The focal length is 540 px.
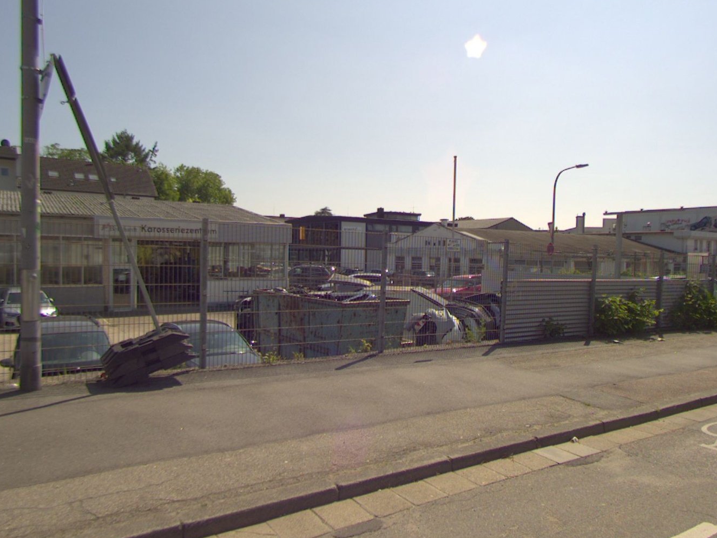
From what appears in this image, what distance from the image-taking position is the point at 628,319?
421 inches

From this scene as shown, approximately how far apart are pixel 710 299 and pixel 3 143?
6980 centimetres

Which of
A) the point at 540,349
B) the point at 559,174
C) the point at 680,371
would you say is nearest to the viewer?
the point at 680,371

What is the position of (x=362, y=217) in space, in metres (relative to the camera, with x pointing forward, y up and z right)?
(71.83, 6.64, 0.64)

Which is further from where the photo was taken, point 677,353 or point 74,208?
point 74,208

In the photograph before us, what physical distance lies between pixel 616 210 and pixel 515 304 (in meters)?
7.42

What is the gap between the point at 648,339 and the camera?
1002cm

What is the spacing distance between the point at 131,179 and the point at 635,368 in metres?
64.5

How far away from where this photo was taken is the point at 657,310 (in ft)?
35.1

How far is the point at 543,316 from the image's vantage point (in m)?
9.44

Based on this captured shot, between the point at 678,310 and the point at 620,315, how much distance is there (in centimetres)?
287

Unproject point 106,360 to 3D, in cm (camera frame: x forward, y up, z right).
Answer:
(526, -86, -246)

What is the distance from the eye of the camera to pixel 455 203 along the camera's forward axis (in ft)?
68.9

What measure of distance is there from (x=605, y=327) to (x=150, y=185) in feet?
203

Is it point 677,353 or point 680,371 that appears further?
point 677,353

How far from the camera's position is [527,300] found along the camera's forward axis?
921 cm

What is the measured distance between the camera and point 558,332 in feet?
31.9

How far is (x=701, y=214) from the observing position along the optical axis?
261 feet

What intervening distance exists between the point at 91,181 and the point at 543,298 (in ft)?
201

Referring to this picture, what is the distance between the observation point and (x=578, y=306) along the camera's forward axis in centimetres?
998

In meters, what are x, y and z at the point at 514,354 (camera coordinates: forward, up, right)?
(7.88, -1.21, 2.30)

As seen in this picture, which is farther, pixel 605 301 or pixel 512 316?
pixel 605 301

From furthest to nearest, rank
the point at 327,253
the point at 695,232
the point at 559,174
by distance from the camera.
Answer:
the point at 695,232 → the point at 559,174 → the point at 327,253
